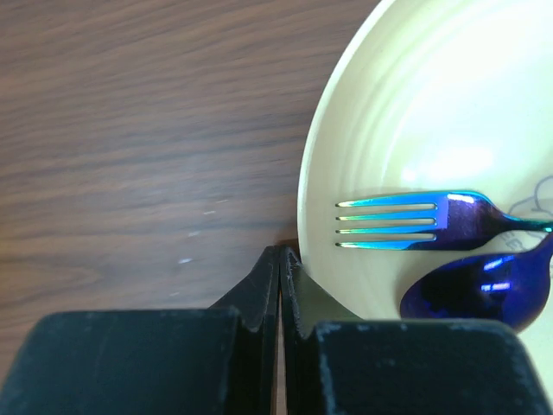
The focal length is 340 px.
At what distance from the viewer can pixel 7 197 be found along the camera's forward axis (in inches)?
6.72

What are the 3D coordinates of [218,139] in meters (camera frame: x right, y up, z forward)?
(-0.028, 0.032, 0.148)

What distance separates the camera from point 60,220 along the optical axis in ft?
0.550

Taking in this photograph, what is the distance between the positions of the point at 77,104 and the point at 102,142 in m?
0.021

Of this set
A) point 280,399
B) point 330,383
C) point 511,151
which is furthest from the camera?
point 511,151

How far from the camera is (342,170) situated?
133 millimetres

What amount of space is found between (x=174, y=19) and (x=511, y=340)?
16.0 centimetres

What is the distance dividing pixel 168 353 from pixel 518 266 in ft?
0.428

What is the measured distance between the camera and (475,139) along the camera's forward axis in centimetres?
12.8

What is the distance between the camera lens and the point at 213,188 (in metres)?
0.151

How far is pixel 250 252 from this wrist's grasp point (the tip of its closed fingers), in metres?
0.014

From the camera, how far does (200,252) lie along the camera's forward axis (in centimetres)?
15.7

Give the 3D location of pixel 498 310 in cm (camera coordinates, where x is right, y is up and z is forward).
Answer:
(7.7, -3.5, 12.1)

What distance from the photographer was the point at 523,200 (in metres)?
0.128

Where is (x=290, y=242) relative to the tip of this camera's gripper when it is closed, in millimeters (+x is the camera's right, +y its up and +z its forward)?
(5, 5, 1)

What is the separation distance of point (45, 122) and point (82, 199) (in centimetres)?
4.0

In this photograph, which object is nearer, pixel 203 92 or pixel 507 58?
pixel 507 58

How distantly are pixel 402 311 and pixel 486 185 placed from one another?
60mm

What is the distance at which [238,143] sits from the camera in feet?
0.480

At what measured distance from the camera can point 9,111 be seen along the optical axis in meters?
0.163

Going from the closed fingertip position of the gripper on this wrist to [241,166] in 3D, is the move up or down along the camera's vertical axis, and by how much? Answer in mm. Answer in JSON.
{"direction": "up", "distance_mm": 38}

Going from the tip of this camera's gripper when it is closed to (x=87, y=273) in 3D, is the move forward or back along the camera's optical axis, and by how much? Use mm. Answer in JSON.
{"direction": "forward", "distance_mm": 20}

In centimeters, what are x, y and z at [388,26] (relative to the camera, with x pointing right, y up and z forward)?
(3.5, 6.2, 11.2)

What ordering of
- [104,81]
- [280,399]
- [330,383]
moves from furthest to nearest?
[104,81] → [280,399] → [330,383]

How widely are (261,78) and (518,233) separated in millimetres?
118

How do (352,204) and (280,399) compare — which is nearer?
(280,399)
